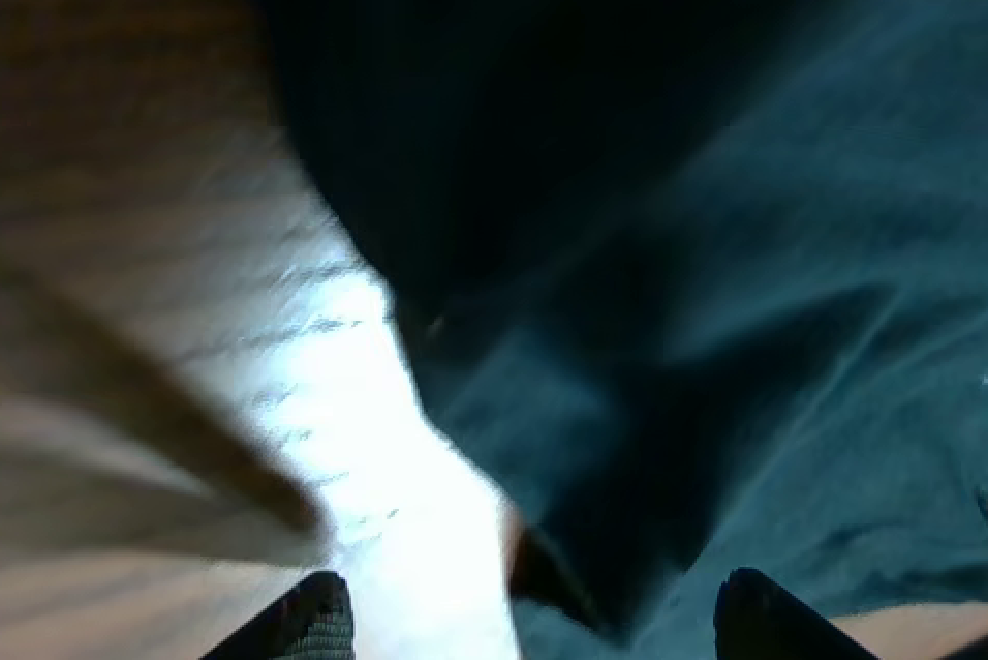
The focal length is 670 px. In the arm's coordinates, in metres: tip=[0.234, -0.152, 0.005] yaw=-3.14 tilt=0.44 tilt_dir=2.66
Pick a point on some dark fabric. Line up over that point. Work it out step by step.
Dark fabric: pixel (772, 230)
Going straight down, the gripper lands at: (488, 514)
Gap right in the picture ~ 0.041 m
Gap up in the picture ~ 0.044 m
Picture right, in the arm's axes = (cos(yaw), sin(yaw)) = (cos(-3.14), sin(-3.14)) = (-1.000, -0.002)
Picture up, in the arm's axes = (-sin(yaw), cos(yaw)) = (0.002, -1.000)
Move = gap right * picture right + gap up * picture up = 0.041 * (-1.000, -0.002) + 0.044 * (0.002, -1.000) = (-0.041, -0.044) m
Target = tip + move = (0.234, -0.152) + (-0.041, -0.044) = (0.193, -0.196) m
Distance to move = sqrt((-0.041)**2 + (-0.044)**2) = 0.060 m
Lined up to begin with (within 0.02 m)? 0.060 >= 0.02, so no
